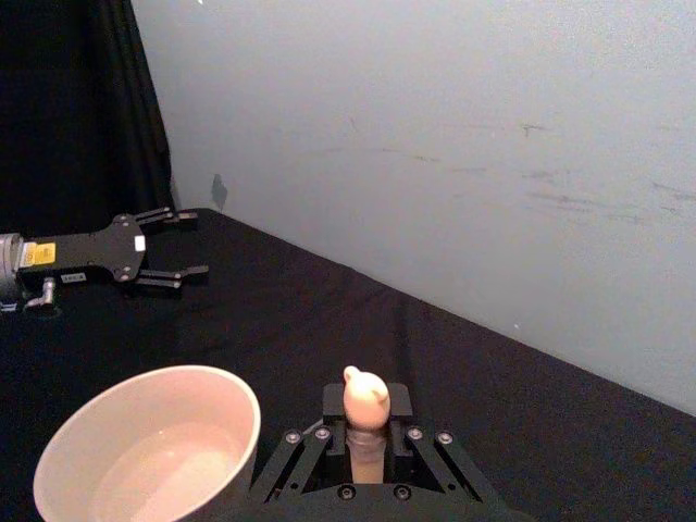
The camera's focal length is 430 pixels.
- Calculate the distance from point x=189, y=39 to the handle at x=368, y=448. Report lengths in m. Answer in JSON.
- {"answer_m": 0.795}
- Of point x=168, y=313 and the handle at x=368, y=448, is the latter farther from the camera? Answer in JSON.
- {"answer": false}
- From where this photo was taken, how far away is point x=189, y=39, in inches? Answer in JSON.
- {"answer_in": 29.2}
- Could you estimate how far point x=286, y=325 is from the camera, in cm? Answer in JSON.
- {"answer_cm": 50.1}
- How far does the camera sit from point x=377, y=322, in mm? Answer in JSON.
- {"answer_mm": 492}
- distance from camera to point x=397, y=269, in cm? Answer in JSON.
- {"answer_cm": 56.1}
